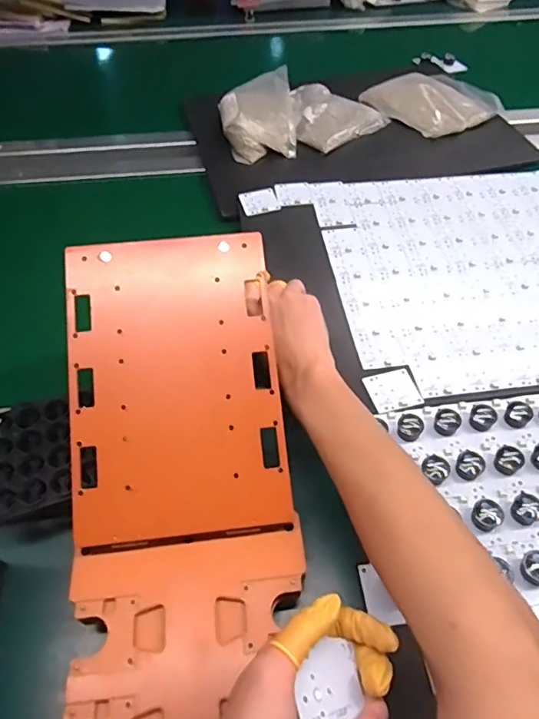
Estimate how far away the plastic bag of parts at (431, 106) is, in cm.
82.5
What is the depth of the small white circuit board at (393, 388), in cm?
49.8
